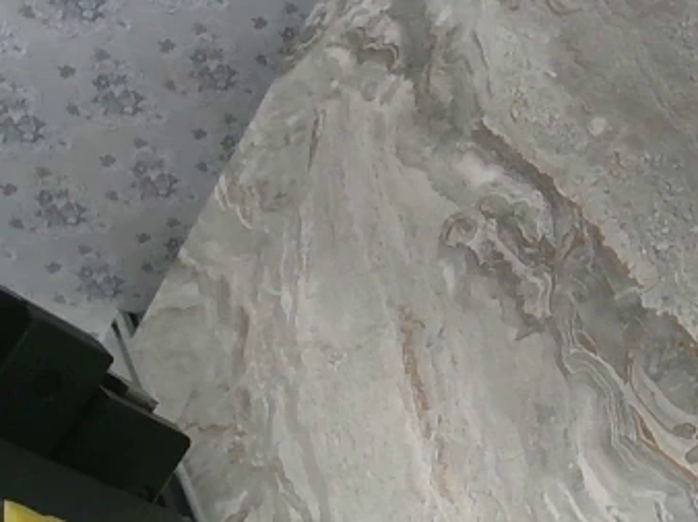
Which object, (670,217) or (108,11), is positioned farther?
(108,11)

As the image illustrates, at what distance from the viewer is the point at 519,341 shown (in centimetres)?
40.5

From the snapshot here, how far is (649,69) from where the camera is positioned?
0.398m

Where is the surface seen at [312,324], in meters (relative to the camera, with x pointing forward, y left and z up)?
(0.549, 0.024, -0.044)

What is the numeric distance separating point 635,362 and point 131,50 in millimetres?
527

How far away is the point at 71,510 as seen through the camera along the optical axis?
12.5 centimetres

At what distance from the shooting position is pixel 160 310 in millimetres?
744

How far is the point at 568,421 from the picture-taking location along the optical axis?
366mm

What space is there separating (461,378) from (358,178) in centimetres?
18.9

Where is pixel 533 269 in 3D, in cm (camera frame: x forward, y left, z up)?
(41.2, -9.5, -0.5)

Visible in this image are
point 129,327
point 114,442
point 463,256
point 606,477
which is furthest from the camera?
point 129,327

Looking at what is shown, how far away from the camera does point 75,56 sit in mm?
691

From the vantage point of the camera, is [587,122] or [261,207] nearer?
[587,122]

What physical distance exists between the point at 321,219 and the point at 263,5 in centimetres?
26.1

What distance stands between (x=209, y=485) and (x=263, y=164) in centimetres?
26.3

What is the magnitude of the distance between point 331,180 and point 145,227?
0.887 feet

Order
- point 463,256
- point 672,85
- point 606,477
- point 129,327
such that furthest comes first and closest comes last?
1. point 129,327
2. point 463,256
3. point 672,85
4. point 606,477

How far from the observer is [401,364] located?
1.533 ft

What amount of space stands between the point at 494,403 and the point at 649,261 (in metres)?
0.105

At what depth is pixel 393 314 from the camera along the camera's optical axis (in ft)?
1.596

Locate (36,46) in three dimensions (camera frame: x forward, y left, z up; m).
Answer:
(0.676, 0.255, 0.175)

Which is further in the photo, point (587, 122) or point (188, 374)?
point (188, 374)

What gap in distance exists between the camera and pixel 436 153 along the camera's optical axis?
505 millimetres
